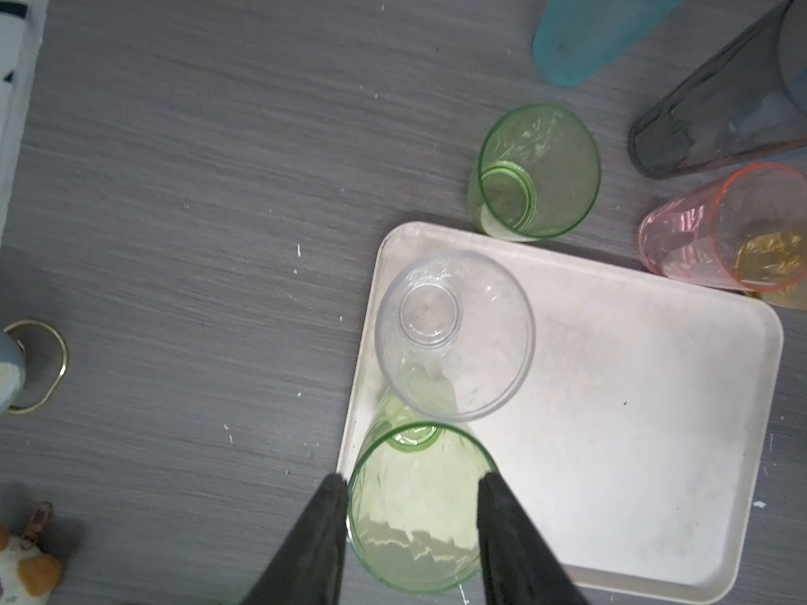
After rotating the picture a whole turn, is the plush toy seen at (1,578) on the left or right of the dimpled teal tumbler seen at (598,17)?
Answer: left
Suppose someone pokes the plush toy seen at (1,578) so it slides right in the picture; does it go toward the centre or away from the centre of the frame?
Answer: toward the centre
